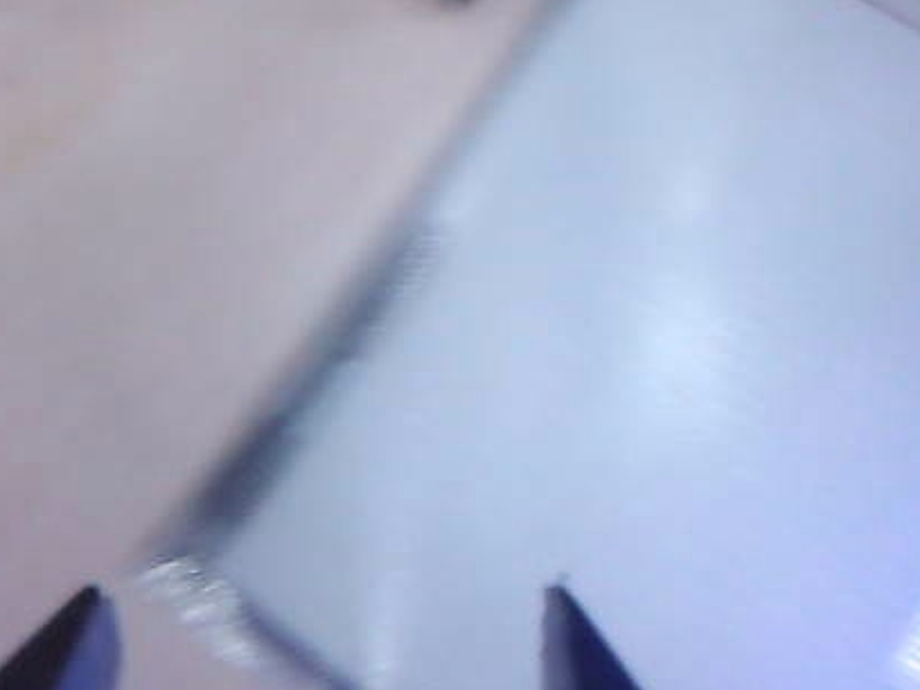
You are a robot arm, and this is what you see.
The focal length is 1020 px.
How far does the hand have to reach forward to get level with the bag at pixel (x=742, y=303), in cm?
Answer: ~22.3 cm.
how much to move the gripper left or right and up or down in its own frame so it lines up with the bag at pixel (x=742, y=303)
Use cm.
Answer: 11.5 cm to the right / 11.4 cm down.
